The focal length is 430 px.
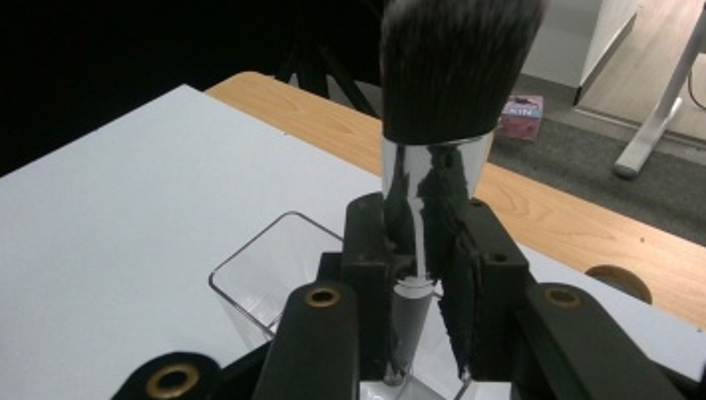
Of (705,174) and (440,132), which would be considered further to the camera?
(705,174)

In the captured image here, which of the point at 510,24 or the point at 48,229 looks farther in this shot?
the point at 48,229

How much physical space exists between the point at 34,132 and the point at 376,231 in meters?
1.23

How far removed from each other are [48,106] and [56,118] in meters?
0.03

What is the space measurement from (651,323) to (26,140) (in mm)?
1248

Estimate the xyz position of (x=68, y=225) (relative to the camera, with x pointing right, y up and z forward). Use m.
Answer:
(-0.259, -0.024, 0.405)

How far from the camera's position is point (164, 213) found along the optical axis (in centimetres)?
40.5

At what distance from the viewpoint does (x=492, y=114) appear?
7.1 cm

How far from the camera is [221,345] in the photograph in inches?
11.84

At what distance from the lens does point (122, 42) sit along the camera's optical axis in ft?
3.70

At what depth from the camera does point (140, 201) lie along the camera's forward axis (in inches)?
16.54

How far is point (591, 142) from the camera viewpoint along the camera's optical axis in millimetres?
1379

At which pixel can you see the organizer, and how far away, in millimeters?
(275,265), 248 millimeters

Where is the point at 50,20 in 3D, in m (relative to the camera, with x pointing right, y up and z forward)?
(-0.672, 0.399, 1.000)

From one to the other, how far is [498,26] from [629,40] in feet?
7.34

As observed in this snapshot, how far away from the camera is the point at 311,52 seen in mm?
1492

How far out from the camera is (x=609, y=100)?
1532 mm

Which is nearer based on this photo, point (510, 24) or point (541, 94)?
point (510, 24)

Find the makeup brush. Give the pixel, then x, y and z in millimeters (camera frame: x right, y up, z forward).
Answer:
(454,92), at (16, 17, 67)
